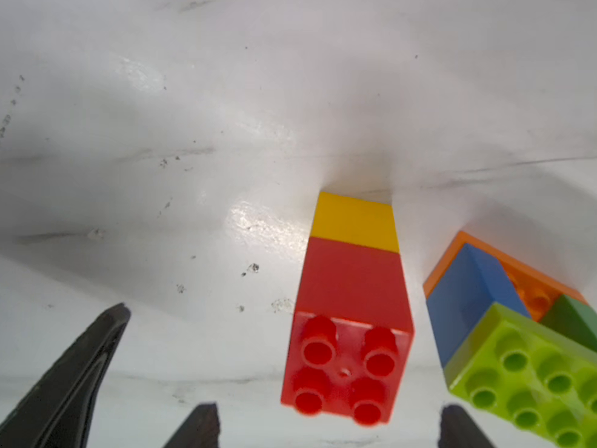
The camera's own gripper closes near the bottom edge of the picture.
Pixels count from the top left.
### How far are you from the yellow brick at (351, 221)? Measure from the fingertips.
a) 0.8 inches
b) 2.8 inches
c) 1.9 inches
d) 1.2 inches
b

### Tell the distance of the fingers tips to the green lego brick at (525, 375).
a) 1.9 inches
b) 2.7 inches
b

